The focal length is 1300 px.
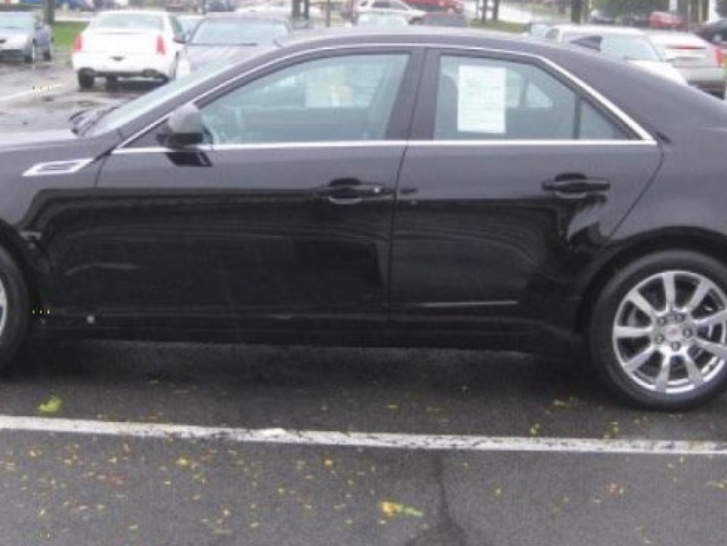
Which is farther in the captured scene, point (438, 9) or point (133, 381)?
point (438, 9)

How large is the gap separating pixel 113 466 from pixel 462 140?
6.85ft

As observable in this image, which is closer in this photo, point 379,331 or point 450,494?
point 450,494

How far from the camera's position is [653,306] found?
5.81 m

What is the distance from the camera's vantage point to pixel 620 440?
5524 millimetres

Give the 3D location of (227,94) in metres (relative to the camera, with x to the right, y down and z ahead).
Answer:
(-0.61, -0.80, 5.78)

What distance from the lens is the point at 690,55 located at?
81.3 ft

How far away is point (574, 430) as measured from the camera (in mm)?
5640

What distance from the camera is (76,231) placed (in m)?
5.69

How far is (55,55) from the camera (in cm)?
3759

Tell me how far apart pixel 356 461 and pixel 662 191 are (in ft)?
5.99

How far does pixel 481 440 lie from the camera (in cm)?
546

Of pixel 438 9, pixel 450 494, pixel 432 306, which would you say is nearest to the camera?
pixel 450 494

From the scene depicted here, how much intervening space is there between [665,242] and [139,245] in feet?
7.65

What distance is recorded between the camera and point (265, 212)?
18.6 ft

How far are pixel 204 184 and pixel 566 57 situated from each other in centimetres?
174

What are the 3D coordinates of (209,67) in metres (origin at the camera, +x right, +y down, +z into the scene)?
(-0.73, -0.97, 6.13)

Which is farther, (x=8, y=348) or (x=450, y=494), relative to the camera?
(x=8, y=348)

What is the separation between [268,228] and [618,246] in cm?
154

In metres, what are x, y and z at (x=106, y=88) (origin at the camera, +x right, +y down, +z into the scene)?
(-4.85, -3.47, 24.25)

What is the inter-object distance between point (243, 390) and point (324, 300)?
0.62m

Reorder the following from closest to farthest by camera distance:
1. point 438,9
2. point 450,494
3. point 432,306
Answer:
1. point 450,494
2. point 432,306
3. point 438,9

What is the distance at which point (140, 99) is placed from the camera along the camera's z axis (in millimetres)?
6308
